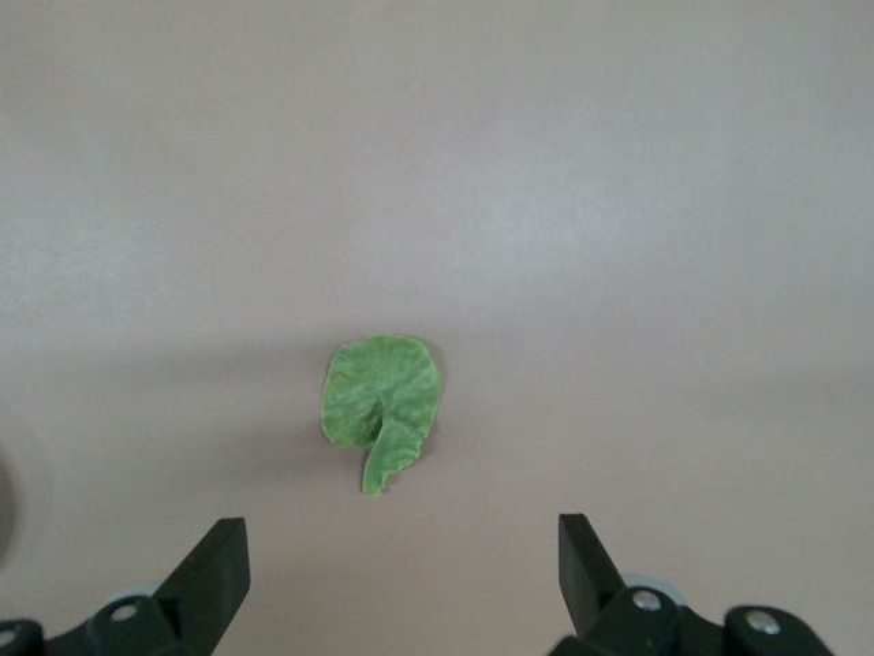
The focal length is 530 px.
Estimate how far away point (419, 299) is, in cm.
46.9
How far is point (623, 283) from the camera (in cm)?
46.7
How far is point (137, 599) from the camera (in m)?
0.110
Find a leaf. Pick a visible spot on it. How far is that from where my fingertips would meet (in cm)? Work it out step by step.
Where the fingertips would meet: pixel (405, 522), depth ≈ 16.4 cm
Leaf: pixel (380, 399), depth ≈ 47.5 cm
Forward = object depth − fingertip depth = 47.5 − 16.4 = 31.1 cm
Right of the fingertips ≈ -4.3 cm
Down from the fingertips ≈ 0.3 cm
Total distance = √(forward² + right² + down²) = √(31.1² + (-4.3)² + 0.3²) = 31.4 cm
